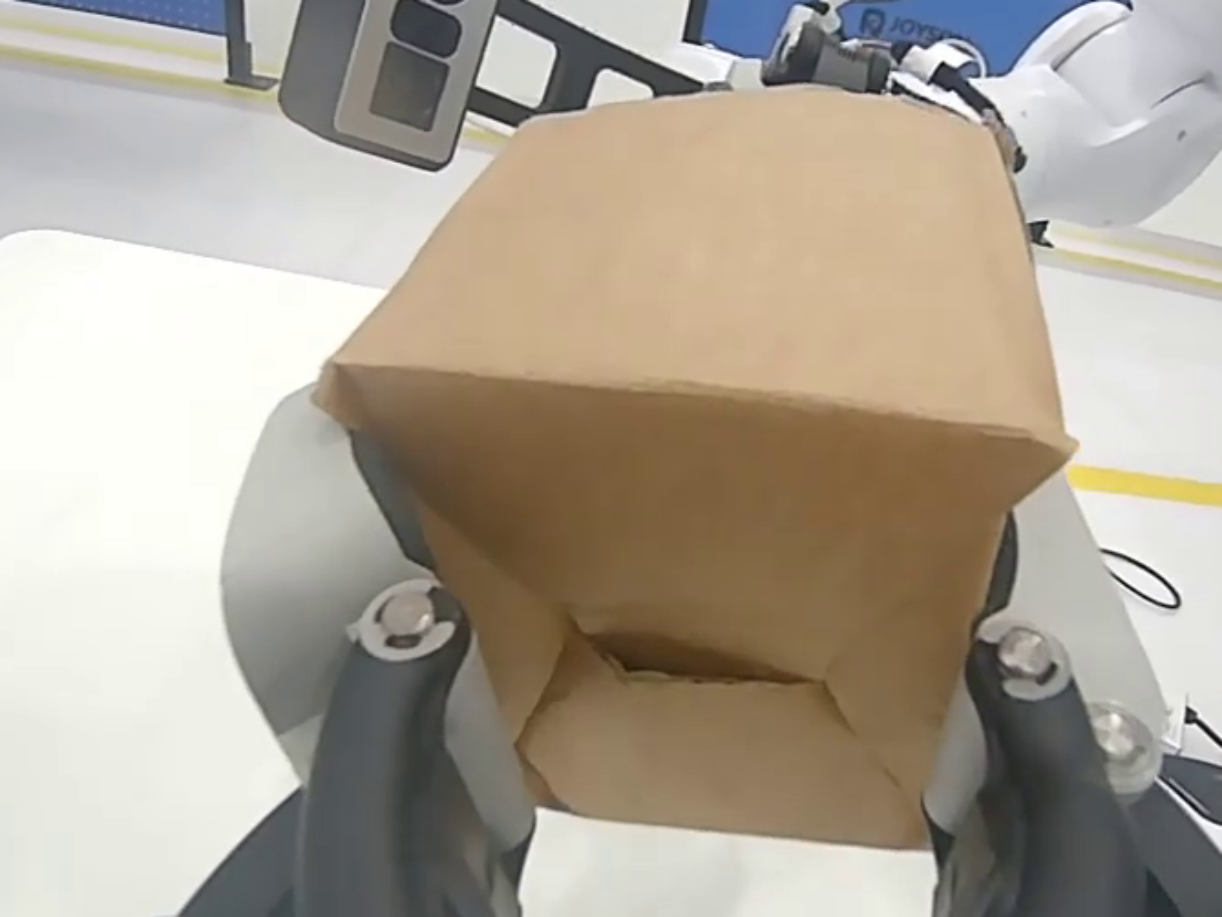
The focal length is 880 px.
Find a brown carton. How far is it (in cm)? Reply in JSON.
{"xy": [713, 393], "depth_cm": 8.7}
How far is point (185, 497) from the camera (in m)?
0.455
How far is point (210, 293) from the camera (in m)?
0.624
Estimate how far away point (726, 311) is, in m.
0.096
